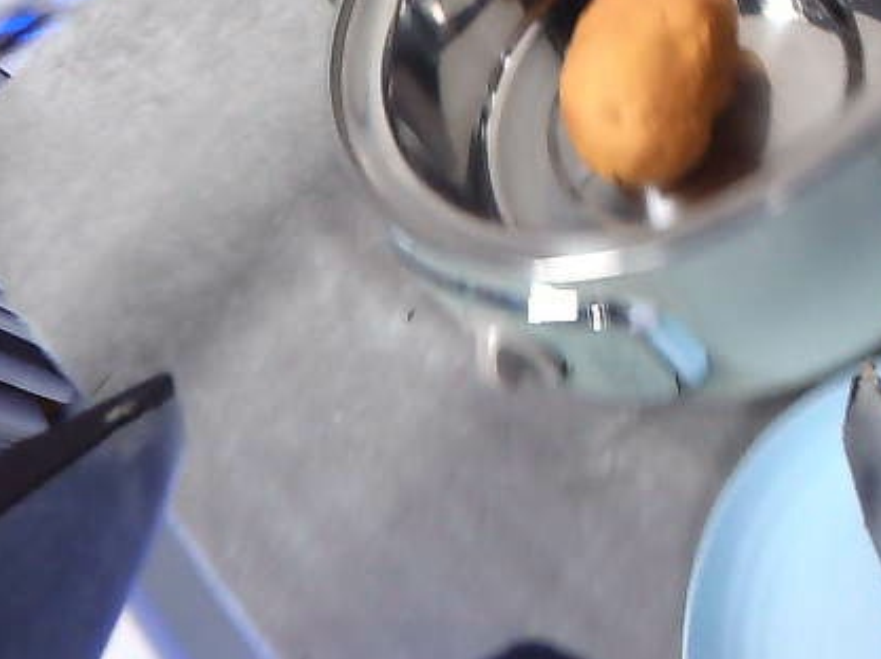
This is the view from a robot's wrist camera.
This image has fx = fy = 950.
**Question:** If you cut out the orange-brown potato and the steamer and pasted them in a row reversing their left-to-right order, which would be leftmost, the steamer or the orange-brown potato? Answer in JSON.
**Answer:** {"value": "the steamer"}

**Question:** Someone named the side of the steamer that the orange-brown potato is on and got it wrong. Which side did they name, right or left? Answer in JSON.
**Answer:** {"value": "right"}

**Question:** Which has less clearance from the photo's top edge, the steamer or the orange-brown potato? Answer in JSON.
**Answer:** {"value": "the orange-brown potato"}

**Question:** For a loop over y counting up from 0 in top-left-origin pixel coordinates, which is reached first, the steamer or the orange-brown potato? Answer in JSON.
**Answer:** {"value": "the orange-brown potato"}

